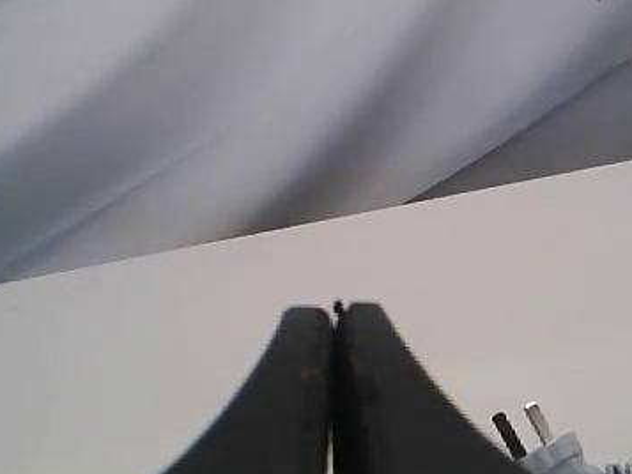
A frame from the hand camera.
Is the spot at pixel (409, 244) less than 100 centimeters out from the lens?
yes
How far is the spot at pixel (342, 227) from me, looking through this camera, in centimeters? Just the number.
69.7
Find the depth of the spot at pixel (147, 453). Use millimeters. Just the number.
498
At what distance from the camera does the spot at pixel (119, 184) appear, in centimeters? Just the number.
92.6
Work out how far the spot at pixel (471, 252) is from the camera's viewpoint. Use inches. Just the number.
23.7
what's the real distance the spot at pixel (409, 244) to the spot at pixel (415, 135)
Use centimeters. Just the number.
30.7
